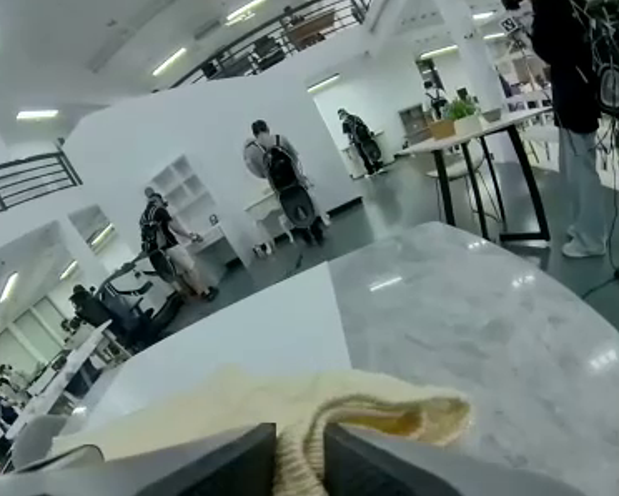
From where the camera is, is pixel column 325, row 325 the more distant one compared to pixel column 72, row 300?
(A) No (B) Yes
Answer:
(A) No
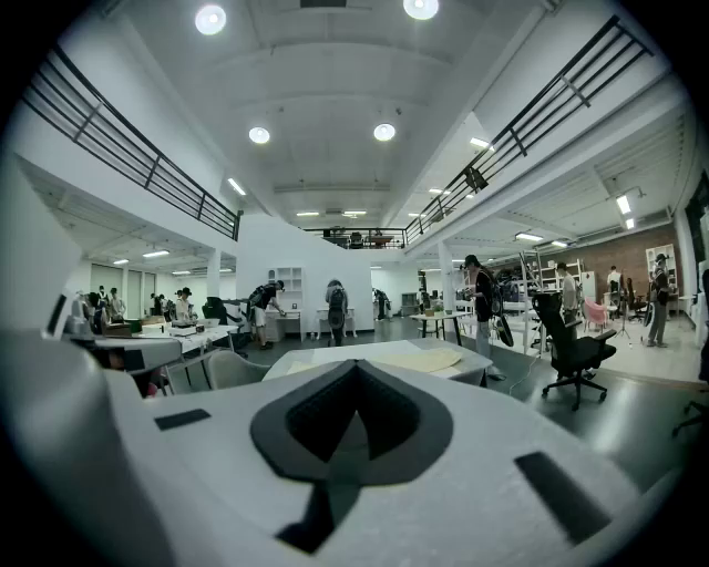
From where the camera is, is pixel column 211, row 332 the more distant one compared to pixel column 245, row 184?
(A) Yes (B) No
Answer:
(B) No
